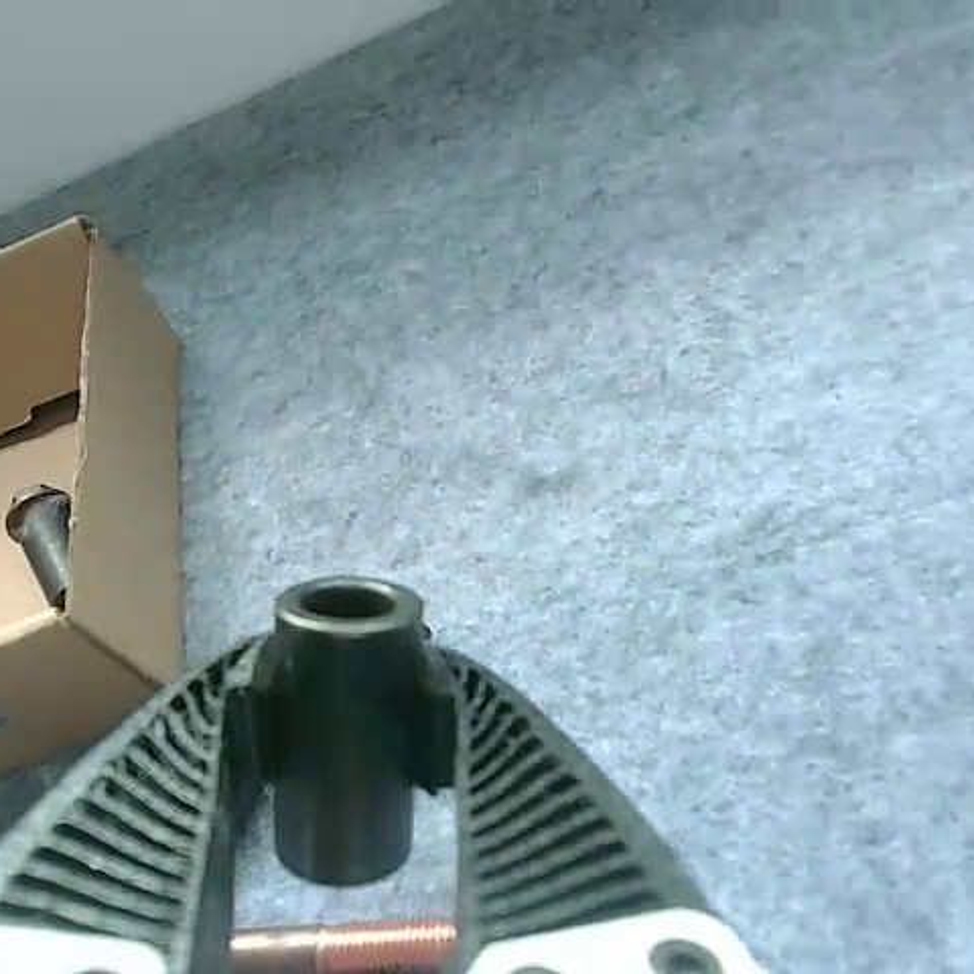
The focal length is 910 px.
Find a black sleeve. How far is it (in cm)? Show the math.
Pixel: (337, 719)
Edges: (340, 577), (373, 882)
Apparent span = √((373 - 340)² + (882 - 577)²) = 307 px
Physical span ≈ 3.7 cm
Distance = focal length · physical span / apparent span = 910 · 3.7 / 307 = 11.0 cm
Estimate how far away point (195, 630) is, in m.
0.25
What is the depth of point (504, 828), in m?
0.09
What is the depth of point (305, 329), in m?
0.30
